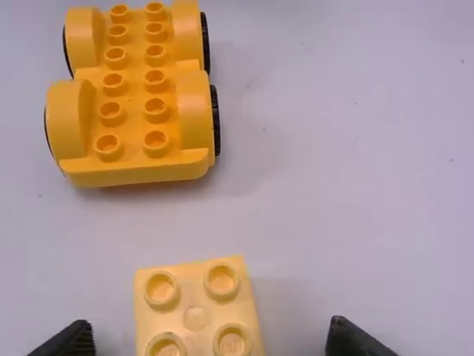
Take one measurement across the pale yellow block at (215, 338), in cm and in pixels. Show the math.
Real size: about 3.1 cm
Edge pixels: (136, 342), (260, 336)
Size in pixels = sqrt((260 - 136)^2 + (342 - 336)^2) = 124 px
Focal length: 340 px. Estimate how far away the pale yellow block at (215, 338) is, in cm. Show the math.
Depth = focal length * real size / size in pixels = 340 * 3.1 / 124 = 8.5 cm
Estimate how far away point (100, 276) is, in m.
0.117
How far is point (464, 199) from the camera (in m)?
0.129
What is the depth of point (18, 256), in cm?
12.2
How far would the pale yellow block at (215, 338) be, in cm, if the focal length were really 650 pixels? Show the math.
Depth = focal length * real size / size in pixels = 650 * 3.1 / 124 = 16.2 cm
